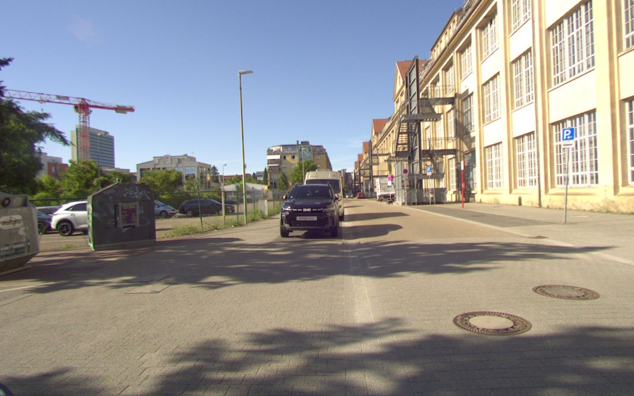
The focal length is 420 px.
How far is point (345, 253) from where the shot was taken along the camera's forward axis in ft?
31.9

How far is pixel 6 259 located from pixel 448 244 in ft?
30.1

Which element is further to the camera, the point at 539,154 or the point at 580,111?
the point at 539,154

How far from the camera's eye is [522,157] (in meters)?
28.2

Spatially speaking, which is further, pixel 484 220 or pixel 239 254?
pixel 484 220

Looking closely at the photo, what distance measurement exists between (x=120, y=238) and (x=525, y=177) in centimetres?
2533

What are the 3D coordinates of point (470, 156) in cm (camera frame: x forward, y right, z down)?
(3940, 1468, -391)

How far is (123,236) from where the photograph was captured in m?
11.9

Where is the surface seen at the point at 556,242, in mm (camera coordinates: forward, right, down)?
(10016, 5853, 1060)

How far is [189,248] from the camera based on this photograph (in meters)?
11.1

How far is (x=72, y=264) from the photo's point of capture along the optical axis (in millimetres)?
9276

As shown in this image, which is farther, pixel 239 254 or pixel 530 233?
pixel 530 233

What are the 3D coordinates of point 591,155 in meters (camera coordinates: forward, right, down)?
(19.78, 13.33, -2.01)

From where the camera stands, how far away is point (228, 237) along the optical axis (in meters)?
13.9

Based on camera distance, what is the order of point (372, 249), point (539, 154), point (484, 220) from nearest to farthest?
point (372, 249) → point (484, 220) → point (539, 154)

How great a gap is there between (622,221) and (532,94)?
510 inches

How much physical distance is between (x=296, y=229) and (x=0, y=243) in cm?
691

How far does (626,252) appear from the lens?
817 centimetres

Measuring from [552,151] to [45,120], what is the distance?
64.0 meters

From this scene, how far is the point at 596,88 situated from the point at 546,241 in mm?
12732

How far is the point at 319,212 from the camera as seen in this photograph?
40.7 ft

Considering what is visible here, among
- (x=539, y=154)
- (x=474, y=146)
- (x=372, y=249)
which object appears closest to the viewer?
(x=372, y=249)

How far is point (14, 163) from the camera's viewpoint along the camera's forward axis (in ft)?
139
